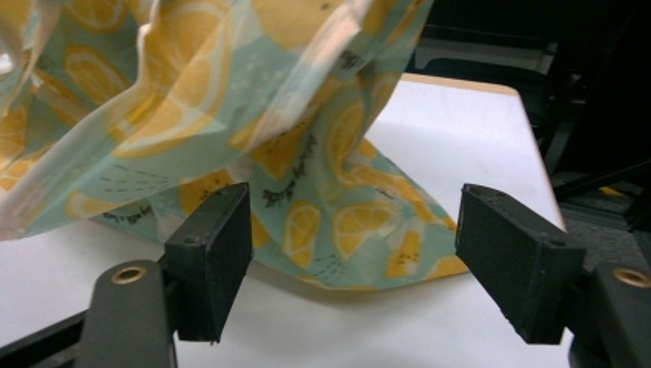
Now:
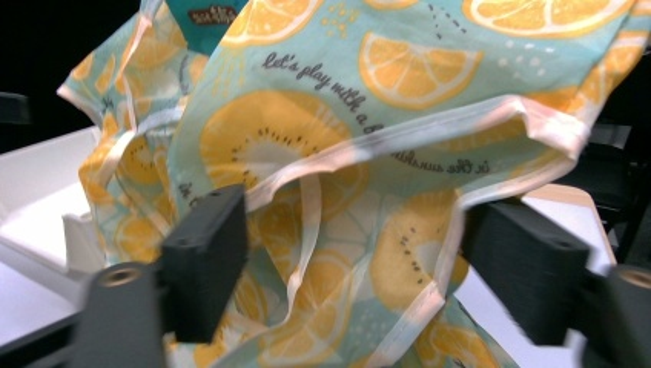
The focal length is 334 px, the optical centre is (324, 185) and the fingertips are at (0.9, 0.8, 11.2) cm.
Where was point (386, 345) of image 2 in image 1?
[283, 100]
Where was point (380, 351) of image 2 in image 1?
[274, 110]
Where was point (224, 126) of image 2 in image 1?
out of view
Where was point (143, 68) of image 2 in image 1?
out of view
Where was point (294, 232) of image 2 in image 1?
out of view
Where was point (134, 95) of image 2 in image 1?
out of view
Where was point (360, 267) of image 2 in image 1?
[240, 4]
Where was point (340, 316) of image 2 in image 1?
[215, 72]
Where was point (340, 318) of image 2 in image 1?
[215, 74]
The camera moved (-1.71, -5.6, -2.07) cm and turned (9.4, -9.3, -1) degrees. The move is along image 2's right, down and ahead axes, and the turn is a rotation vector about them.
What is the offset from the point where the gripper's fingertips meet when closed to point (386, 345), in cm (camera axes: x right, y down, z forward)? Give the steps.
Match in image 1: (283, 100)
Lens distortion: small
With the camera's turn undone = (283, 100) rotated by (-9.4, 9.3, 1) degrees = (339, 157)
Shift in y = 157 - 345 = -188 px
Pixels from centre = 157 - 185 = -28 px
Depth = (focal length * move down - pixels from centre * move ahead) / shift = (334 * (-5.6) - (-28) * (-2.07)) / (-188) = (-1870.4 - 57.96) / (-188) = -1928.36 / (-188) = 10.3 cm
Right of the camera = (x - centre x) * depth / focal length = (386 - 324) * 10.3 / 334 = 1.9 cm
Down from the camera = (y - centre y) * depth / focal length = (345 - 185) * 10.3 / 334 = 4.9 cm
From the fingertips = (right, down, depth) - fingertips = (1.9, 4.9, 10.3) - (0.9, 0.8, 11.2) = (1.0, 4.1, -0.9) cm
Between the fingers? no
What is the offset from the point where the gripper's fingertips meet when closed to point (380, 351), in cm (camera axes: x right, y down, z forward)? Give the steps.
Match in image 1: (274, 110)
Lens distortion: small
With the camera's turn undone = (274, 110) rotated by (-9.4, 9.3, 1) degrees = (330, 166)
Shift in y = 166 - 351 = -185 px
Pixels from centre = 166 - 185 = -19 px
Depth = (focal length * move down - pixels from centre * move ahead) / shift = (334 * (-5.6) - (-19) * (-2.07)) / (-185) = (-1870.4 - 39.33) / (-185) = -1909.73 / (-185) = 10.3 cm
Right of the camera = (x - centre x) * depth / focal length = (380 - 324) * 10.3 / 334 = 1.7 cm
Down from the camera = (y - centre y) * depth / focal length = (351 - 185) * 10.3 / 334 = 5.1 cm
From the fingertips = (right, down, depth) - fingertips = (1.7, 5.1, 10.3) - (0.9, 0.8, 11.2) = (0.8, 4.3, -0.9) cm
Between the fingers? no
